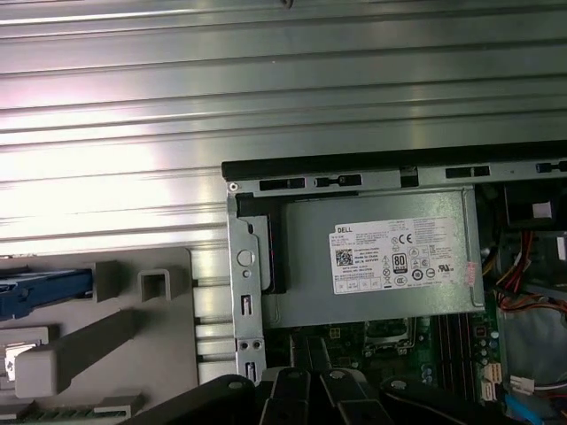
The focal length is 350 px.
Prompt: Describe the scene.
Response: An opened Dell computer with a metal power supply, a green circuit board and colored wires lies on a ridged metal surface. To its left is a grey fixture holding a blue object and other parts. Dark gripper fingers reach in from the bottom edge.

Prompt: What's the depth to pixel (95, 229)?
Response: 373 mm.

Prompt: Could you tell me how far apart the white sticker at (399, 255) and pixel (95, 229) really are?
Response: 315 mm.

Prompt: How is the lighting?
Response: Uneven, with bright glare on the left

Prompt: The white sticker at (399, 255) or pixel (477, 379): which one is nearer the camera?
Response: The white sticker at (399, 255).

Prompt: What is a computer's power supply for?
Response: It converts mains electricity into the lower-voltage power that the computer's parts need.

